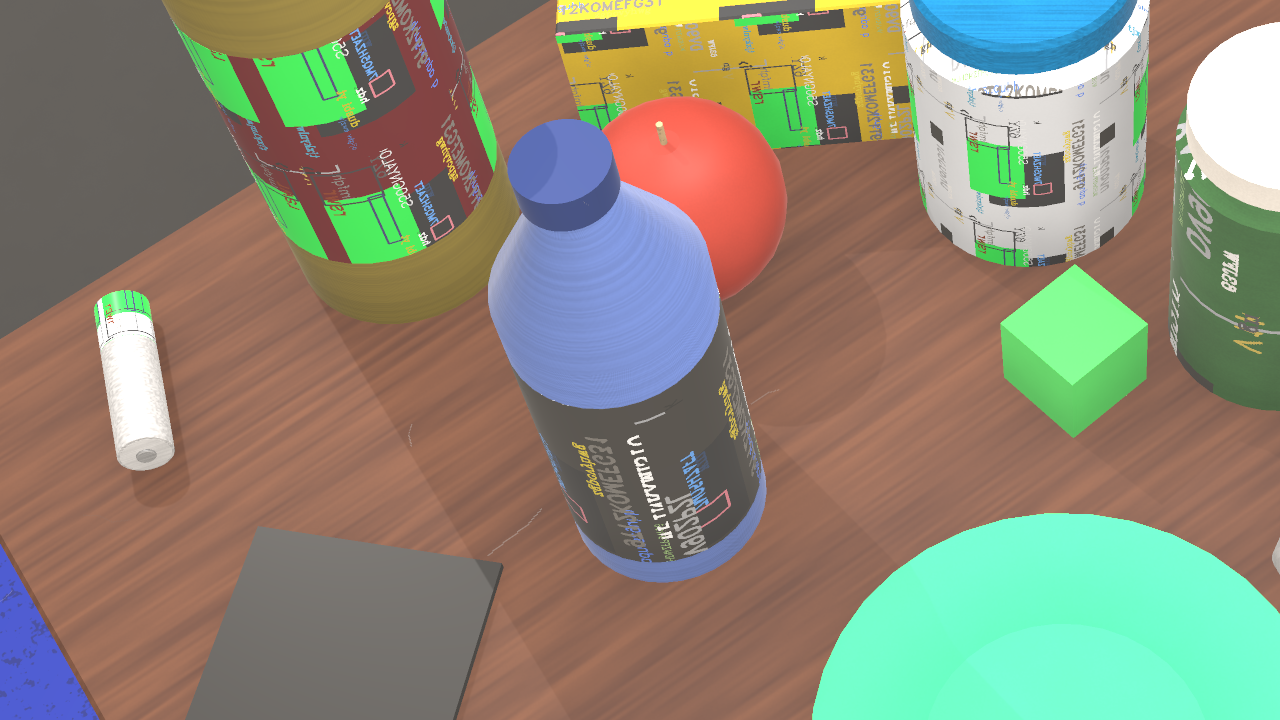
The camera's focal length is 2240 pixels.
Q: Checking: how far is the bottle located at x=625, y=361 from my camera right now? No need to be exact. Don't use digits.
A: Sixty-five centimetres.
Q: Estimate how far from the lens the cube located at x=1074, y=350 is. No need to be exact. Don't use digits.
A: Seventy-five centimetres.
Q: Between pixel x=117, y=340 and pixel x=904, y=13, what's the distance? No need to be exact. Don't use digits.
A: Thirty-two centimetres.
Q: Is pixel x=649, y=300 located more distant from the camera compared to pixel x=257, y=607? Return a boolean.
A: False
Q: At what distance from the camera does the battery located at x=133, y=381 appear? No need to be exact. Don't use digits.
A: Eighty-three centimetres.
